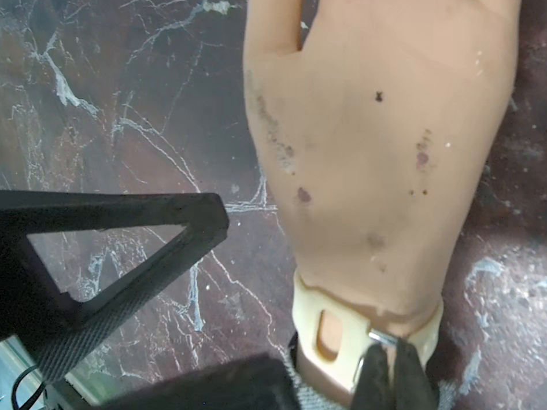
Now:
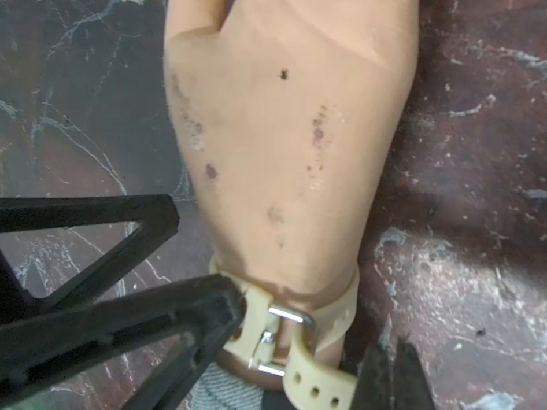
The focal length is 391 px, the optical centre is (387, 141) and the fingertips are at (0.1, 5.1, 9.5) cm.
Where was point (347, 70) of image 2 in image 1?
[451, 95]
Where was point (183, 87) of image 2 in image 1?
[269, 109]
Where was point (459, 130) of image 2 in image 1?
out of view
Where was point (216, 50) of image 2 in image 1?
[300, 69]
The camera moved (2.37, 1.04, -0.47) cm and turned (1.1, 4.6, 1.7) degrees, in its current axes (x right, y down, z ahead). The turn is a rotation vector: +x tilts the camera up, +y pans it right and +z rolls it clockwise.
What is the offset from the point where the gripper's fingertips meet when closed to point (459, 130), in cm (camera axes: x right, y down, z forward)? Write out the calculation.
Same point in image 1: out of view, so can't triangulate
Depth ≈ 13.0 cm
Right of the camera = (x − centre x) × depth / focal length = (459 − 387) × 13.0 / 391 = 2.4 cm
Down from the camera = (y − centre y) × depth / focal length = (130 − 141) × 13.0 / 391 = -0.4 cm
Offset = (right, down, depth) − fingertips = (2.4, -0.4, 13.0) − (0.1, 5.1, 9.5) = (2.3, -5.5, 3.5) cm
Between the fingers? no
